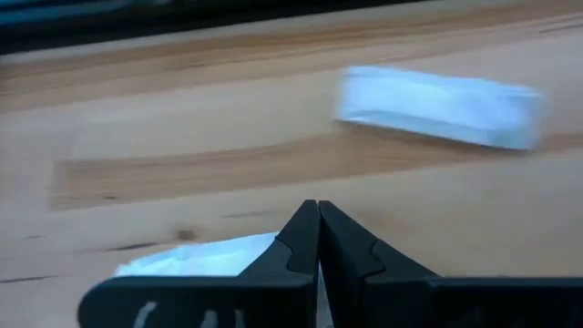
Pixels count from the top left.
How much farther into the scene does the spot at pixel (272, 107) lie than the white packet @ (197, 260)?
About 2.2 centimeters
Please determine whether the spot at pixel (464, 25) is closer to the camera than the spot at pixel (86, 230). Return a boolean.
False
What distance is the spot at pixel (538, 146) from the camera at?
About 13.2 centimeters
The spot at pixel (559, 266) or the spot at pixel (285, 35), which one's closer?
The spot at pixel (559, 266)
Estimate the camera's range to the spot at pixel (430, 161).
About 13.3 centimeters
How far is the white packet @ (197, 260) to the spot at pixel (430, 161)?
About 11.1 centimeters
